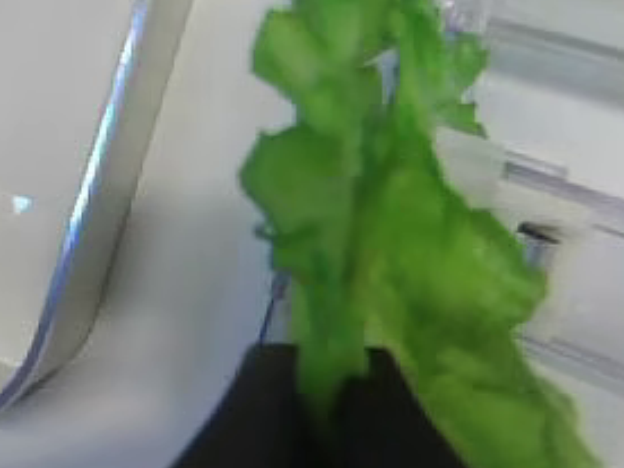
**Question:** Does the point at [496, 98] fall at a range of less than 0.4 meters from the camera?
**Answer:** Yes.

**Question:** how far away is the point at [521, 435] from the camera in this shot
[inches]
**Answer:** That's 5.1 inches.

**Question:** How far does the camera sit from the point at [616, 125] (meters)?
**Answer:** It's about 0.202 meters away.

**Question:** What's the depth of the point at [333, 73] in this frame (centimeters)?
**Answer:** It's about 12.0 centimeters away.

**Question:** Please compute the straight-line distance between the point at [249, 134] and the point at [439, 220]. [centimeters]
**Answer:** It's about 12.3 centimeters.

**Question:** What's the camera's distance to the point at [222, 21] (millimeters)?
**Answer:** The depth is 244 millimeters.

